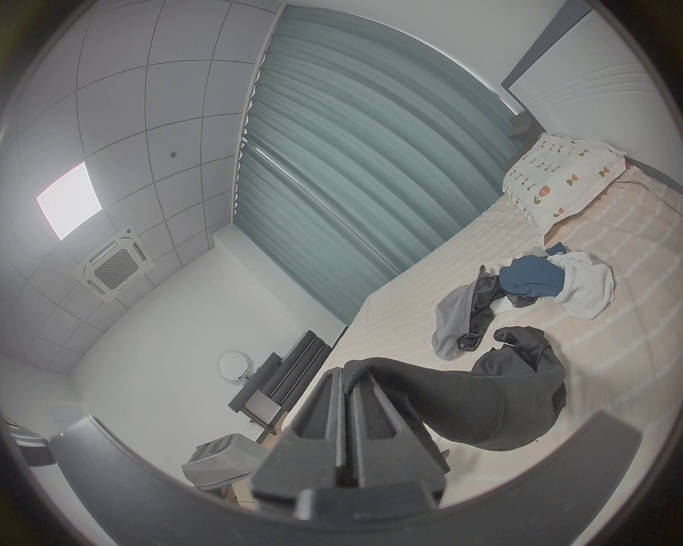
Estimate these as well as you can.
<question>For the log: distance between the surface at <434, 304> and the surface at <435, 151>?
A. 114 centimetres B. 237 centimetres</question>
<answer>A.</answer>
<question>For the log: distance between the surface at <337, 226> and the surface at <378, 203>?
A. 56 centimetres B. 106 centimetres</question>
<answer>A.</answer>
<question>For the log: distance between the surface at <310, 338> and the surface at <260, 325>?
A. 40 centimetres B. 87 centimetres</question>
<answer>B.</answer>
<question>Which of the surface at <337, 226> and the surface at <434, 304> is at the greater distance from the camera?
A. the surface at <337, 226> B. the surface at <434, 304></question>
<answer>A.</answer>
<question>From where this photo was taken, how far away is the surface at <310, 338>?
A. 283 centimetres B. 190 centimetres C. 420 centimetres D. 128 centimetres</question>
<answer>A.</answer>
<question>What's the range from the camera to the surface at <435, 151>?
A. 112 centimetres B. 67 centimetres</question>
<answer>A.</answer>
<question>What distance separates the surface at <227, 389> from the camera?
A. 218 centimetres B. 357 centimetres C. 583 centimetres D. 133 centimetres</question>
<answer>A.</answer>
